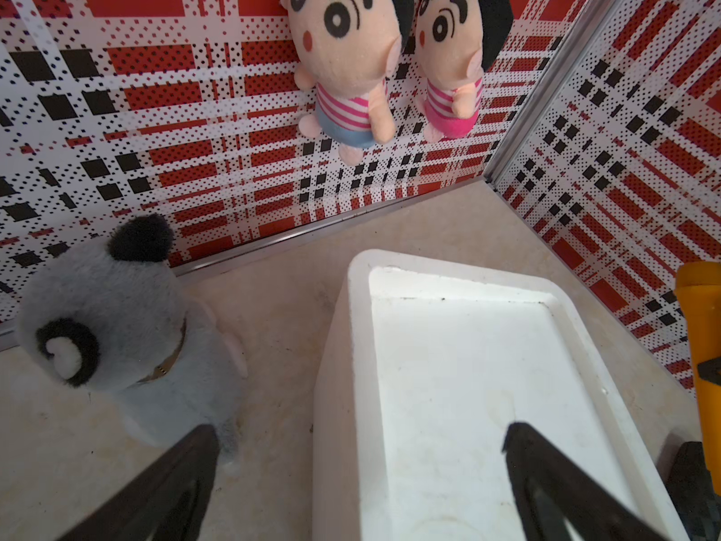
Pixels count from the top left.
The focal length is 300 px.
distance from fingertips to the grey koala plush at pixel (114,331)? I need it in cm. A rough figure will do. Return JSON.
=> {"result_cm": 22}
